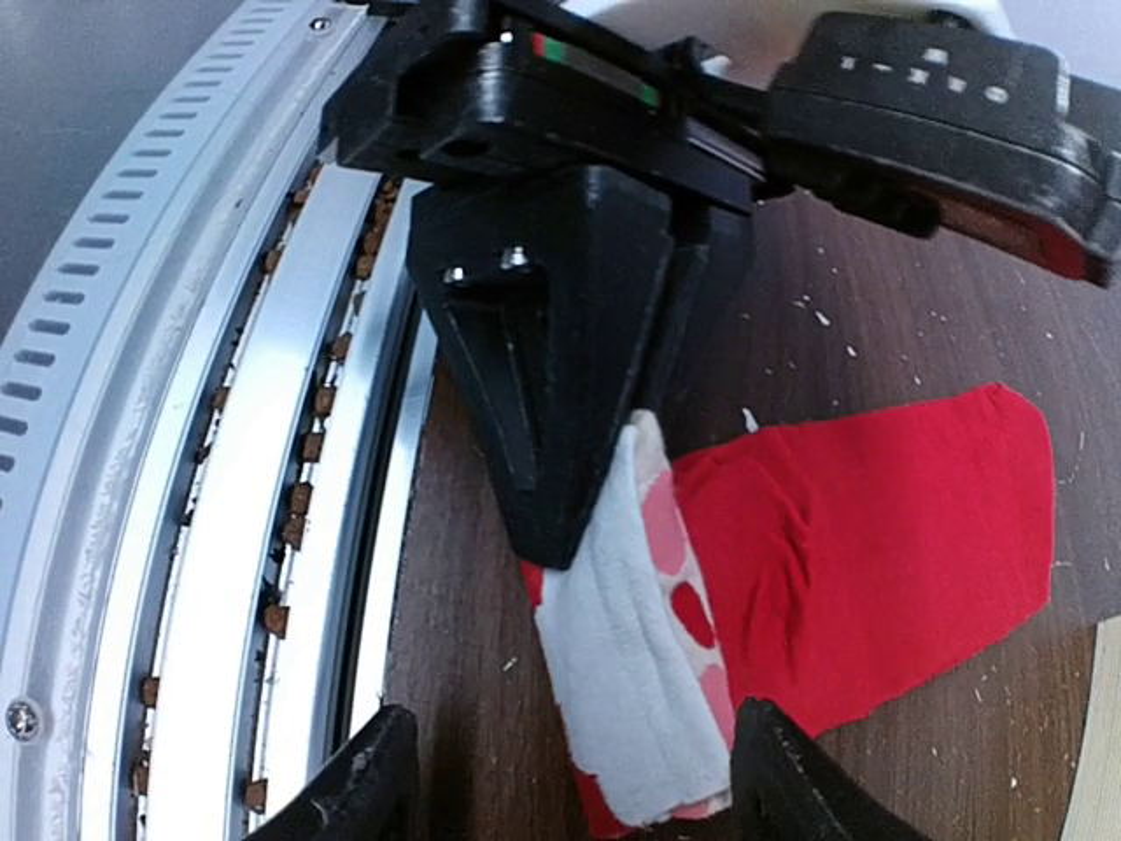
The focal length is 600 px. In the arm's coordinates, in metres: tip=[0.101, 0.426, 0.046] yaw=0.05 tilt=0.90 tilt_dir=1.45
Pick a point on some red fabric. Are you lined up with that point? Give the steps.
Red fabric: pixel (873, 547)
Going straight down, the gripper lands at: (559, 731)
Offset right in the picture: about 0.095 m
Offset up in the picture: about 0.042 m
Picture right, in the arm's axes = (cos(yaw), sin(yaw)) = (cos(0.05), sin(0.05)) = (0.999, 0.050)
Picture up, in the arm's axes = (-sin(yaw), cos(yaw)) = (-0.050, 0.999)
Move = offset right * picture right + offset up * picture up = 0.095 * (0.999, 0.050) + 0.042 * (-0.050, 0.999) = (0.093, 0.047) m
Goal = tip + move = (0.101, 0.426) + (0.093, 0.047) = (0.194, 0.473) m
Length of the move = sqrt(0.093^2 + 0.047^2) = 0.104 m
Lined up (within 0.02 m)? 0.104 >= 0.02, so no
